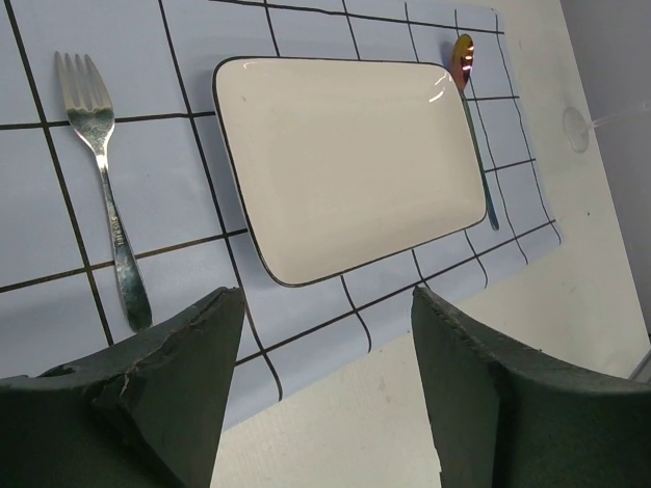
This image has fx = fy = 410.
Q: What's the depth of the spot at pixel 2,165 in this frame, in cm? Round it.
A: It's about 21 centimeters away.
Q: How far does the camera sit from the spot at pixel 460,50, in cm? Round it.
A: It's roughly 42 centimeters from the lens.
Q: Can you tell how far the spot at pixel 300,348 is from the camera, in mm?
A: The depth is 284 millimeters.
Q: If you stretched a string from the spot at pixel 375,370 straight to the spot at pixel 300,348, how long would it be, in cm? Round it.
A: It's about 8 centimeters.
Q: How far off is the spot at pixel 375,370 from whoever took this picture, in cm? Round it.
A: About 33 centimeters.
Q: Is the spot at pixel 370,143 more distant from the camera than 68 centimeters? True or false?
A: False
